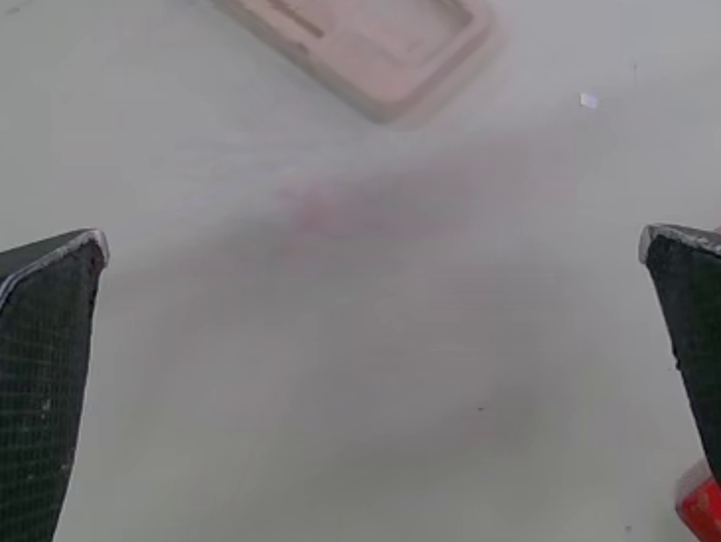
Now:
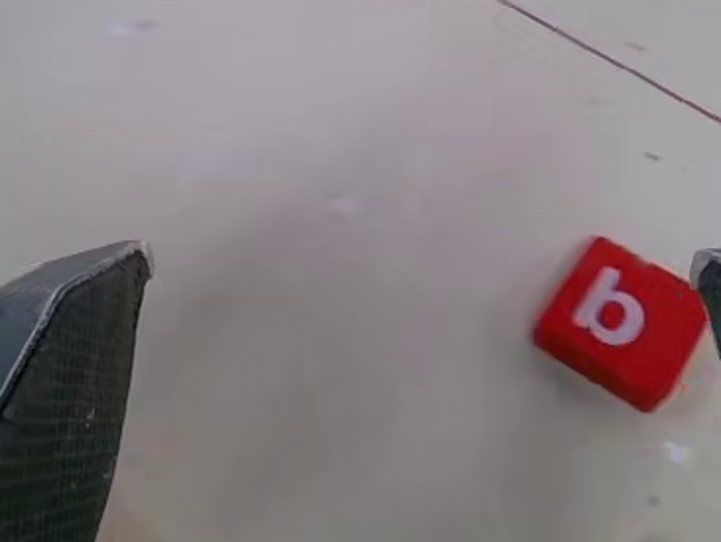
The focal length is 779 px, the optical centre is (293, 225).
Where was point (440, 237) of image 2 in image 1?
[657, 150]
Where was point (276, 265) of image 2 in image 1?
[518, 123]
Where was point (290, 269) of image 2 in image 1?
[527, 130]
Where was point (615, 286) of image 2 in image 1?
out of view
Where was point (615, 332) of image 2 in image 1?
out of view
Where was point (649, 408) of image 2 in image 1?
out of view
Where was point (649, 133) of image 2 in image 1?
out of view
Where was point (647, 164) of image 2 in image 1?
out of view
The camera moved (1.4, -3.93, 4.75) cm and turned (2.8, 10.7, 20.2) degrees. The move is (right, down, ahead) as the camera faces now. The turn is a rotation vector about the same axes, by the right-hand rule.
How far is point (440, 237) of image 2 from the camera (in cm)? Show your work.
Same point in image 1: (657, 150)
Lens distortion: small
Corrected for the turn = (657, 150) rotated by (-2.8, -10.7, -20.2) degrees = (456, 103)
Parallax in y = 103 − 237 = -134 px
Pixels from centre = 103 − 225 = -122 px
Depth = (focal length × move down − pixels from centre × move ahead) ÷ parallax = (779 × (-3.93) − (-122) × 4.75) ÷ (-134) = (-3061.47 − (-579.5)) ÷ (-134) = -2481.97 ÷ (-134) = 18.5 cm
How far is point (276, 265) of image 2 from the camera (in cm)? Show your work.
Same point in image 1: (518, 123)
Lens distortion: small
Corrected for the turn = (518, 123) rotated by (-2.8, -10.7, -20.2) degrees = (329, 120)
Parallax in y = 120 − 265 = -145 px
Pixels from centre = 120 − 225 = -105 px
Depth = (focal length × move down − pixels from centre × move ahead) ÷ parallax = (779 × (-3.93) − (-105) × 4.75) ÷ (-145) = (-3061.47 − (-498.75)) ÷ (-145) = -2562.72 ÷ (-145) = 17.7 cm
